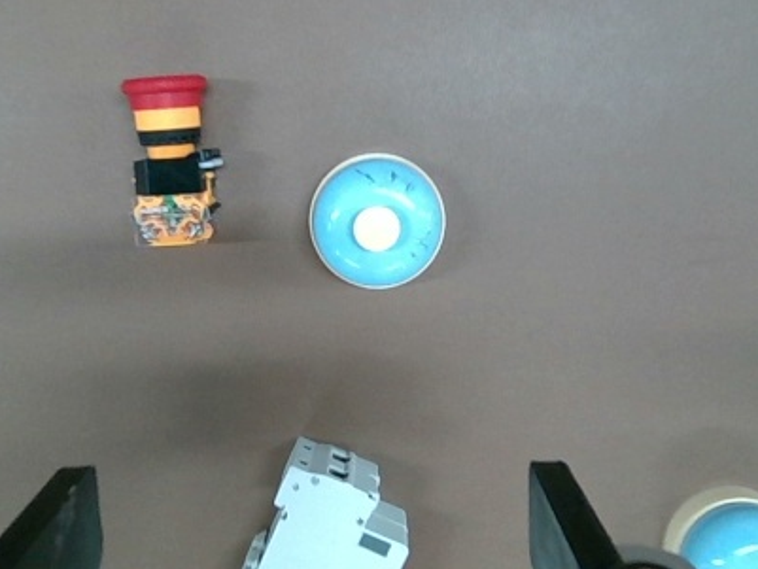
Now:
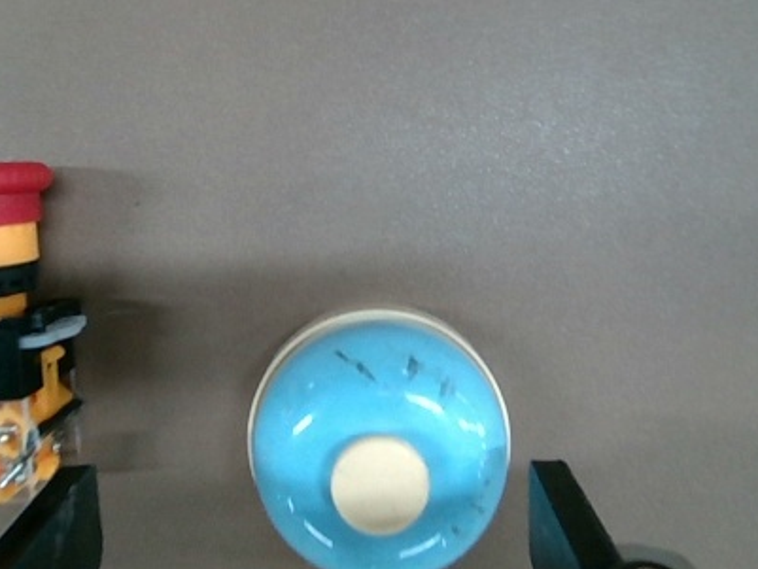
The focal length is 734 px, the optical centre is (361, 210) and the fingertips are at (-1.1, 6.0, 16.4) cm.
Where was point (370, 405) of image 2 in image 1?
[373, 194]
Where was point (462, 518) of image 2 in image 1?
[415, 248]
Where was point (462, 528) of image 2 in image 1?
[416, 253]
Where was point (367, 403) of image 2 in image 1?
[372, 193]
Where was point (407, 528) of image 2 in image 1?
[388, 248]
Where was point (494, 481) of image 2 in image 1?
[432, 234]
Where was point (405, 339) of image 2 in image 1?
[390, 165]
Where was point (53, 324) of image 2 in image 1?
[209, 159]
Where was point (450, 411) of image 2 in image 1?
[411, 197]
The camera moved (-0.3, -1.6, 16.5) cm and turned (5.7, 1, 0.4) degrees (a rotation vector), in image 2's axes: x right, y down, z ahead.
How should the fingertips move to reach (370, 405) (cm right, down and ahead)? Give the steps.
Match in image 1: (373, 194)
Lens distortion: small
Corrected for the turn = (373, 194) rotated by (-5.7, -1, -0.4) degrees = (360, 267)
Disparity in y = 267 - 405 = -138 px
Pixels from centre = 267 - 210 = 57 px
Depth = (focal length · move down - pixels from centre · move ahead) / disparity = (734 · (-1.6) - 57 · 16.5) / (-138) = (-1174.4 - 940.5) / (-138) = -2114.9 / (-138) = 15.3 cm
Right of the camera = (x - centre x) · depth / focal length = (370 - 361) · 15.3 / 734 = 0.2 cm
Down from the camera = (y - centre y) · depth / focal length = (405 - 210) · 15.3 / 734 = 4.1 cm
From the fingertips = (right, down, depth) - fingertips = (0.2, 4.1, 15.3) - (-1.1, 6.0, 16.4) = (1.3, -1.9, -1.1) cm
Is that point where the fingertips would close? no
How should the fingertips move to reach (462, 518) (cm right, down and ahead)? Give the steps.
Match in image 1: (415, 248)
Lens distortion: small
Corrected for the turn = (415, 248) rotated by (-5.7, -1, -0.4) degrees = (403, 321)
Disparity in y = 321 - 518 = -197 px
Pixels from centre = 321 - 210 = 111 px
Depth = (focal length · move down - pixels from centre · move ahead) / disparity = (734 · (-1.6) - 111 · 16.5) / (-197) = (-1174.4 - 1831.5) / (-197) = -3005.9 / (-197) = 15.3 cm
Right of the camera = (x - centre x) · depth / focal length = (462 - 361) · 15.3 / 734 = 2.1 cm
Down from the camera = (y - centre y) · depth / focal length = (518 - 210) · 15.3 / 734 = 6.4 cm
From the fingertips = (right, down, depth) - fingertips = (2.1, 6.4, 15.3) - (-1.1, 6.0, 16.4) = (3.2, 0.4, -1.1) cm
Is that point where the fingertips would close? maybe
